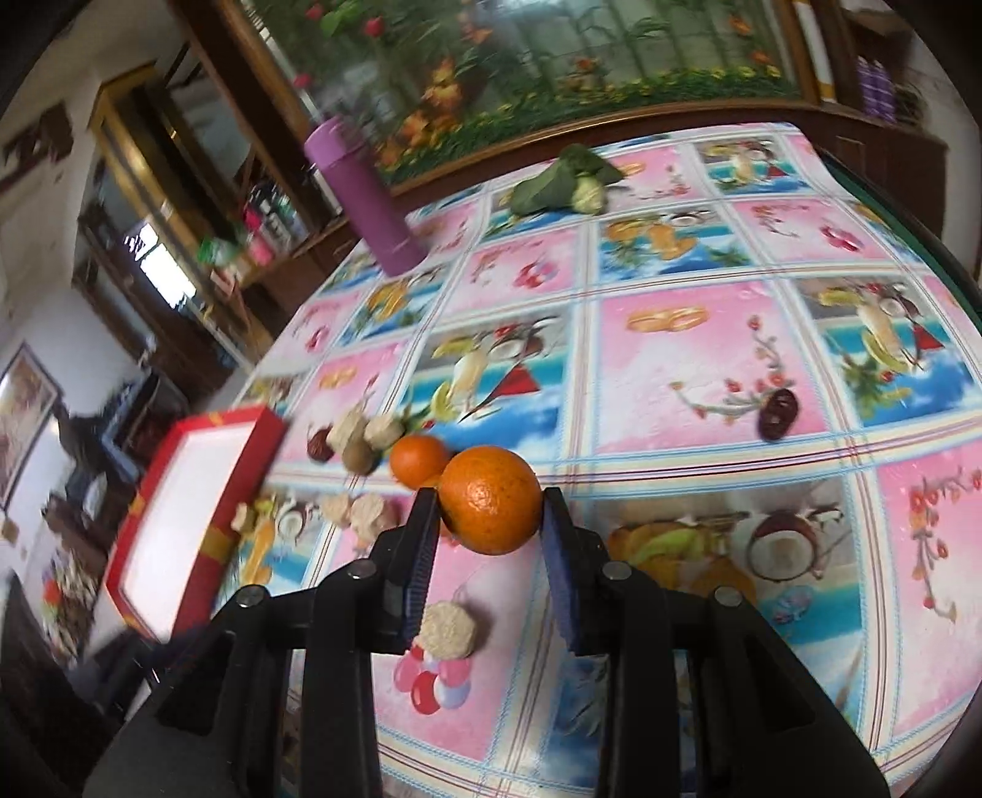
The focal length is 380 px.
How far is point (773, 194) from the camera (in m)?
0.265
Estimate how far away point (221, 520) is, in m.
0.245
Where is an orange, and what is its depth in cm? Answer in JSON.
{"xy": [489, 491], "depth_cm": 10.9}
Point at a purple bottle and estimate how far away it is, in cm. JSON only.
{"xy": [336, 148], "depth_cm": 33.5}
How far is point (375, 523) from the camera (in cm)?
19.0
